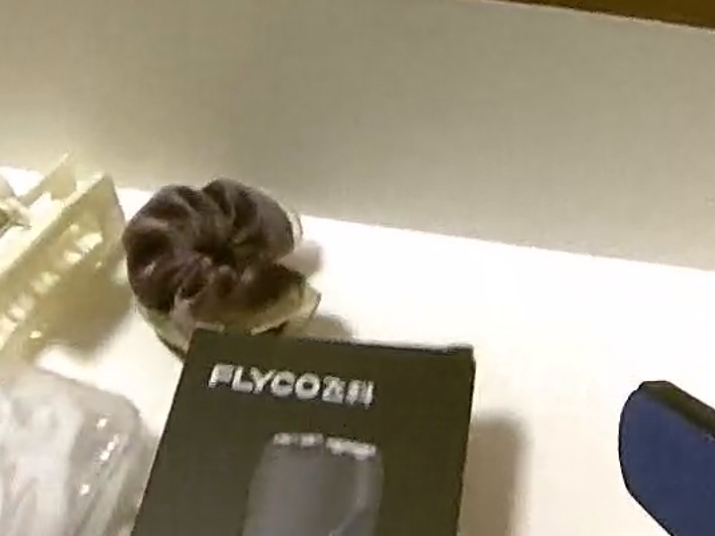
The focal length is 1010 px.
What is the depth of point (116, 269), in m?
0.329
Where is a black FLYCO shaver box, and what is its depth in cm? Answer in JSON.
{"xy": [312, 495], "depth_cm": 22.5}
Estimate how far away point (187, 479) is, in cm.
23.1
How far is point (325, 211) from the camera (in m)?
0.331
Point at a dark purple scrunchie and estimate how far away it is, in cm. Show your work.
Pixel: (211, 247)
Edges: (129, 282), (304, 240)
Size in pixels = sqrt((304 - 129)**2 + (282 - 240)**2) = 180 px
Actual size ~ 5.6 cm
Distance from the camera = focal length * actual size / size in pixels = 1010 * 5.6 / 180 = 31.4 cm
